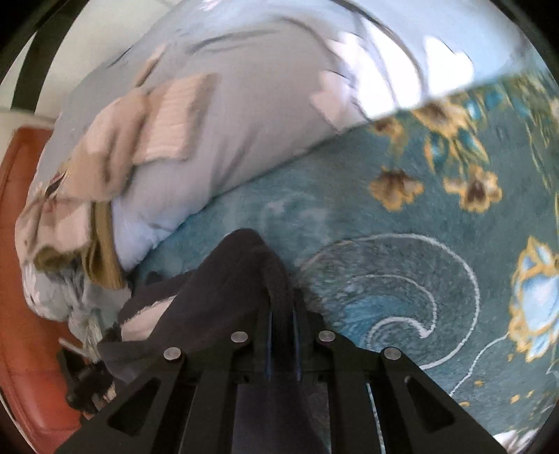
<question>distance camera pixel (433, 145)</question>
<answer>0.10m</answer>
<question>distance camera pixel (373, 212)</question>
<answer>0.12m</answer>
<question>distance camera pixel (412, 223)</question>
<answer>0.10m</answer>
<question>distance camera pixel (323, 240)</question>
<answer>0.13m</answer>
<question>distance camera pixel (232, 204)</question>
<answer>0.16m</answer>
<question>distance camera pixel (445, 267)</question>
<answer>0.09m</answer>
